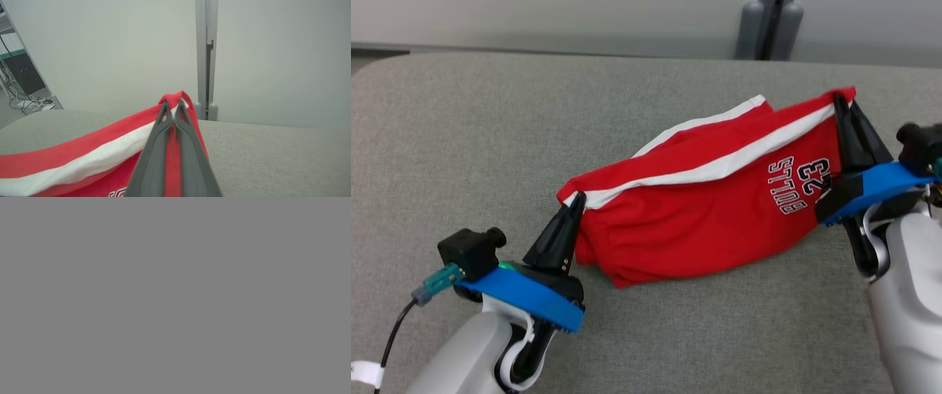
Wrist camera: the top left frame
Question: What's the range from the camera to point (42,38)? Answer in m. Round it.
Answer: 0.65 m.

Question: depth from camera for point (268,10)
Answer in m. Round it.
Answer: 0.39 m.

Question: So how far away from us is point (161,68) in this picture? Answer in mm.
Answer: 574 mm.

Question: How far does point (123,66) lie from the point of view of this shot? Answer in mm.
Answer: 614 mm.

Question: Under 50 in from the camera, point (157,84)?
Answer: Yes.

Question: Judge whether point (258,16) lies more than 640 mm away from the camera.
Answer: No.

